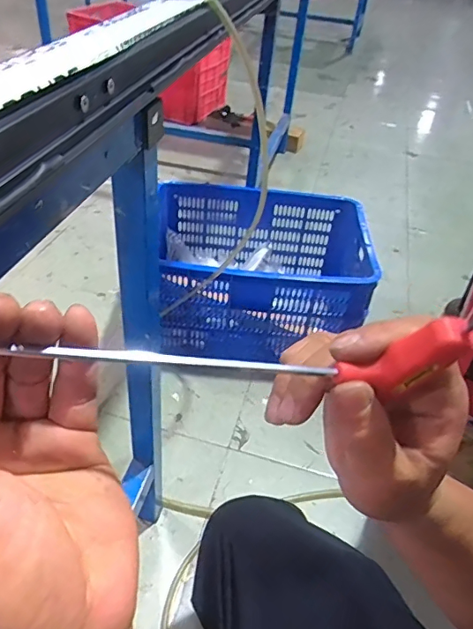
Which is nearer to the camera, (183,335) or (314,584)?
(314,584)

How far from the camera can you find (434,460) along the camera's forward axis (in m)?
0.256

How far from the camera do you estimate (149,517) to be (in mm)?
975

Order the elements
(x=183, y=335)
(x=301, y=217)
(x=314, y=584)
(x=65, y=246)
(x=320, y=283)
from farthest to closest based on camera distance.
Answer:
(x=65, y=246) → (x=301, y=217) → (x=183, y=335) → (x=320, y=283) → (x=314, y=584)

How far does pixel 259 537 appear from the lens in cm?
65.2

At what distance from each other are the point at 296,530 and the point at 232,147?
1.960m

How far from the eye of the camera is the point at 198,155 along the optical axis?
235.3 centimetres

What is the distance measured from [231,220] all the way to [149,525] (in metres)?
0.900

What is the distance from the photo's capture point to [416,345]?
0.705 ft

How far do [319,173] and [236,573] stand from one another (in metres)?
1.990

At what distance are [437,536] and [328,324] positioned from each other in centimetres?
93.7

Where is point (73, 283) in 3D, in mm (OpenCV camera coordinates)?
(-507, -98, 1530)

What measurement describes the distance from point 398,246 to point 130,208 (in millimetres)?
1482

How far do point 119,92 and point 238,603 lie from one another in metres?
0.576

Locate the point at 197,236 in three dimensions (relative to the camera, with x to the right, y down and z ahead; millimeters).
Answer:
(-123, -244, 1541)

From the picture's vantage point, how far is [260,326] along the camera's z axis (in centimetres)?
127.1

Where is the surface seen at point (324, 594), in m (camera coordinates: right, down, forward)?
(0.098, 0.312, 0.562)

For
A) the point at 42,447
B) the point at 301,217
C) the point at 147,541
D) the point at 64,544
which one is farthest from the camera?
the point at 301,217

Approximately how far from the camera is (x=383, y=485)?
9.71 inches

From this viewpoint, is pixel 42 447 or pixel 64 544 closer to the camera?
pixel 64 544

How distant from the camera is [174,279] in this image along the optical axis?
3.878ft

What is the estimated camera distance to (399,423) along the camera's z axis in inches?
10.29
